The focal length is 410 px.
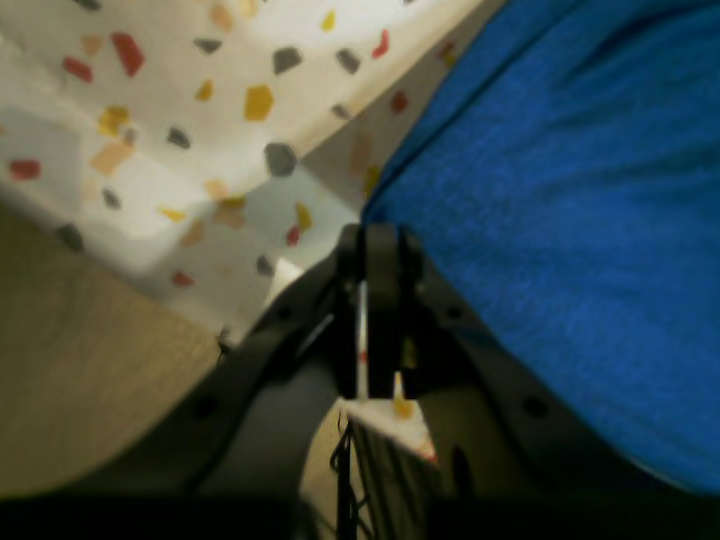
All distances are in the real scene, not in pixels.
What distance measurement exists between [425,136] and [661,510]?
0.15 m

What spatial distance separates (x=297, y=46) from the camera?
0.16 m

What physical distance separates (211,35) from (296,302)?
12.6 cm

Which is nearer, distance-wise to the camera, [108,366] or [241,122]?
[241,122]

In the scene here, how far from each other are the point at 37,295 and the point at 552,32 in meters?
1.11

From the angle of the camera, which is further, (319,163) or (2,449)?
(2,449)

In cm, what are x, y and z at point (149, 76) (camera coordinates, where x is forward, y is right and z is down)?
(15.9, -8.0, -7.4)

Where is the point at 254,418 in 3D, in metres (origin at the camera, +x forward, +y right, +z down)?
(0.066, -0.017, 0.024)

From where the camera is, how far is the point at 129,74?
0.518ft

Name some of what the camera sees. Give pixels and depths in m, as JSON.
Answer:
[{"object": "t-shirt", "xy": [622, 226], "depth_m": 0.188}]

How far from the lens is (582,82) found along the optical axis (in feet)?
0.55

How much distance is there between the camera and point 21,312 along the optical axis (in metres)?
0.93

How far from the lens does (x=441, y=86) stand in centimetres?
16.7

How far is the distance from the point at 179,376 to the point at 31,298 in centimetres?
36.2

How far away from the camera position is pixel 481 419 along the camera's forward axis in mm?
68

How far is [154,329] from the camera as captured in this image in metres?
0.98

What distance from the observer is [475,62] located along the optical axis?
162mm

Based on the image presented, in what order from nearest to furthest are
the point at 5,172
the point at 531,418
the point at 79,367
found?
the point at 531,418
the point at 5,172
the point at 79,367
